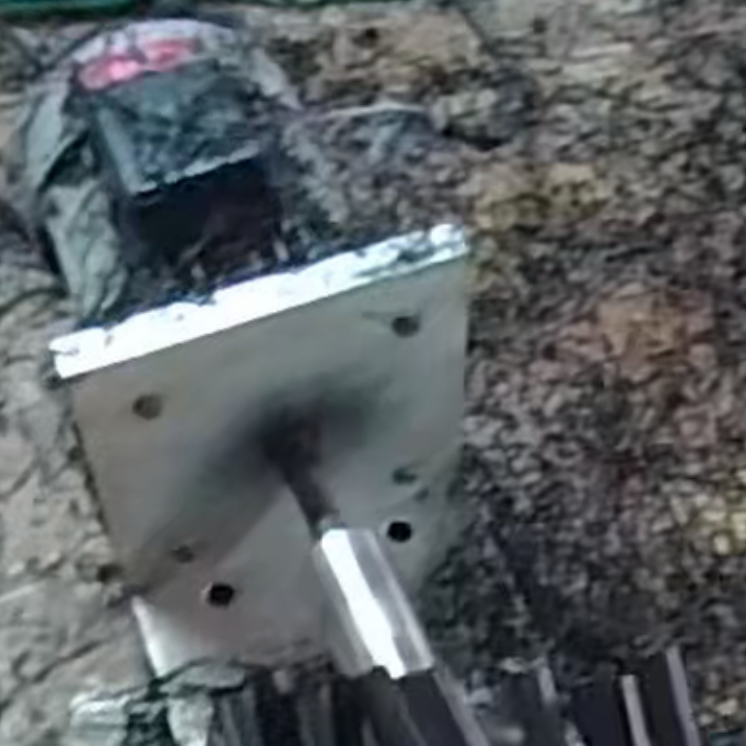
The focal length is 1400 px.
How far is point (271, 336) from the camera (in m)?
0.367
